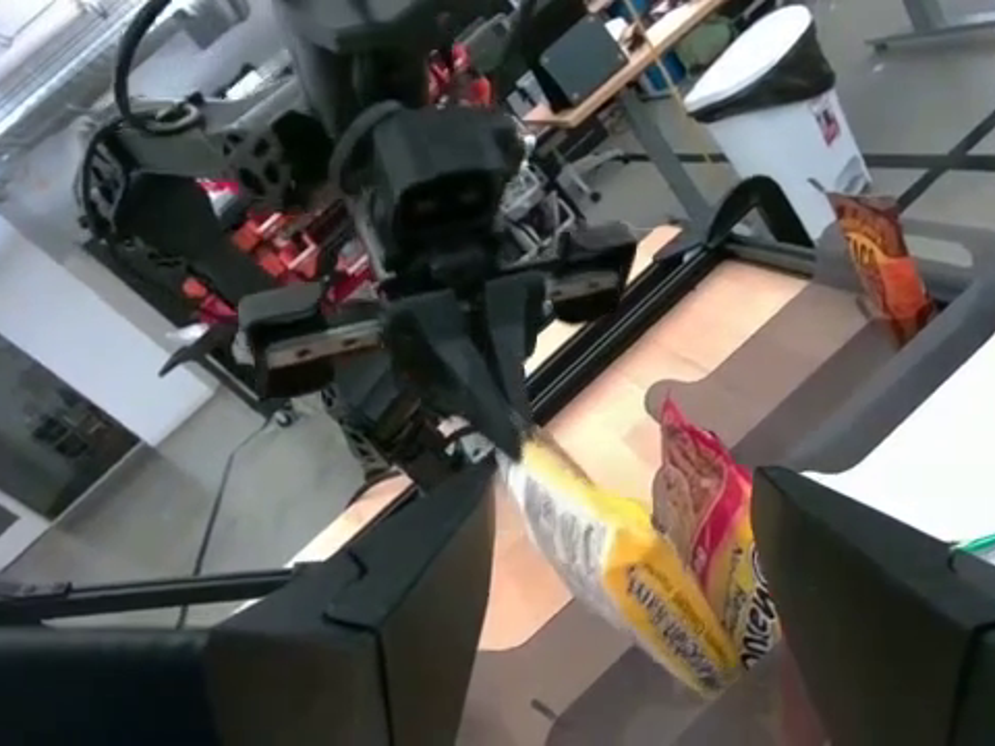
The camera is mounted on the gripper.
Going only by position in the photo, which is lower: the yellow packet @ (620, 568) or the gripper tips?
The yellow packet @ (620, 568) is lower in the photo.
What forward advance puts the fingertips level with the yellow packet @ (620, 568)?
The yellow packet @ (620, 568) is 9.2 centimeters ahead.
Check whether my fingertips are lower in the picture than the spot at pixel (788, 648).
No.
